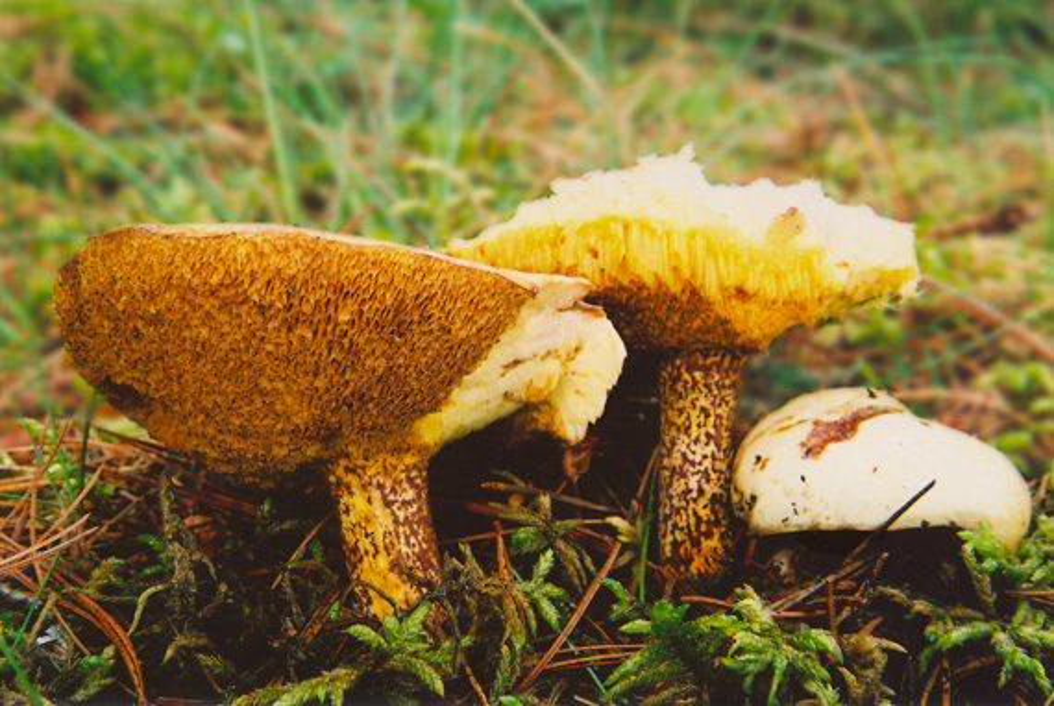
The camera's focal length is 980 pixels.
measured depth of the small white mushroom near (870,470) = 17.0 cm
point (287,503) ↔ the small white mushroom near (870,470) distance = 11.4 cm
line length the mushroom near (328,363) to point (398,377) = 1.2 cm
